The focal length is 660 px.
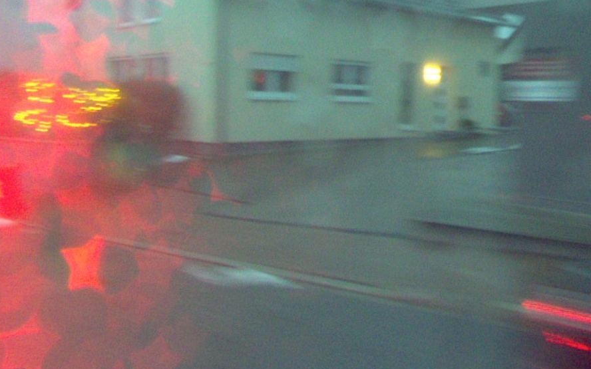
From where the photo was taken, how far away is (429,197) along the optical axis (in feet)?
31.6

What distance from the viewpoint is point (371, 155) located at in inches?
628

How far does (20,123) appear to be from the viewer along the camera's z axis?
50.9 ft

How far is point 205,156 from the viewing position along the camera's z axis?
613 inches

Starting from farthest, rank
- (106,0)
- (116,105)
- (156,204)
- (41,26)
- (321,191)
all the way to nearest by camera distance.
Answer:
(41,26)
(106,0)
(116,105)
(156,204)
(321,191)

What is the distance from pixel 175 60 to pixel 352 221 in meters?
9.53

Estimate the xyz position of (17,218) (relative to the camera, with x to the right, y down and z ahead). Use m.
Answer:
(-4.91, 0.55, 12.46)

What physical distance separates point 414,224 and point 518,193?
1.36 metres

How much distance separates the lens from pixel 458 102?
72.3 feet

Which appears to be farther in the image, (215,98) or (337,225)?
(215,98)

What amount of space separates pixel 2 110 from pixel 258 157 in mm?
5940

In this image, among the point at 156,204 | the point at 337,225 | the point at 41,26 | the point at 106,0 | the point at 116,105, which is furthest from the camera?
the point at 41,26

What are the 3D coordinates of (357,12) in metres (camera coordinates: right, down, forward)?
(1.78, -4.80, 18.66)

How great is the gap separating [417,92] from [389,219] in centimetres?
1246

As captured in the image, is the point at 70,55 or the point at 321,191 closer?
the point at 321,191

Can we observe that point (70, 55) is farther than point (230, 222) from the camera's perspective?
Yes

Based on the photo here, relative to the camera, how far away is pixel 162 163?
15884mm

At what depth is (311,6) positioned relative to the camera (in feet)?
57.7

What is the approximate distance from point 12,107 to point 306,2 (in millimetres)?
7557

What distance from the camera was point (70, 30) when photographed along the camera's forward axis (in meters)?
22.4

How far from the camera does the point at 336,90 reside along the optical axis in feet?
61.0

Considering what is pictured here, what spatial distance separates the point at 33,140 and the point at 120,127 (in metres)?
1.87

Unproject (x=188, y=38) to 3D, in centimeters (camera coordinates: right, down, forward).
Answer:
(-262, -352, 1654)
